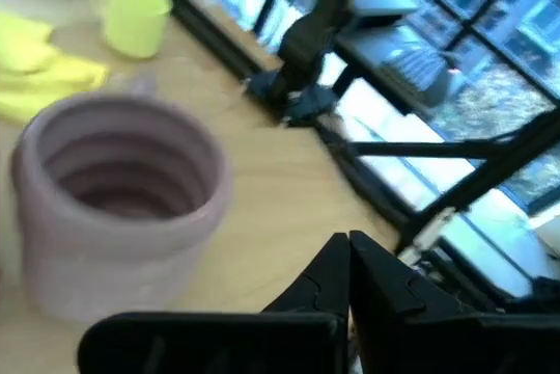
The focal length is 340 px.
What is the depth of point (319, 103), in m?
0.706
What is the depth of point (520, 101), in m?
2.801
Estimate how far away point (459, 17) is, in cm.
277.6
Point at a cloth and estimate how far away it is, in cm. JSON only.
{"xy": [38, 74], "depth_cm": 42.1}
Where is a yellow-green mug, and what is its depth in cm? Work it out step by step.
Pixel: (135, 17)
Endpoints: (104, 29), (164, 29)
Span in pixels = 164 - 104 = 60 px
True span: about 9.0 cm
Depth = focal length * true span / span in pixels = 340 * 9.0 / 60 = 51.0 cm
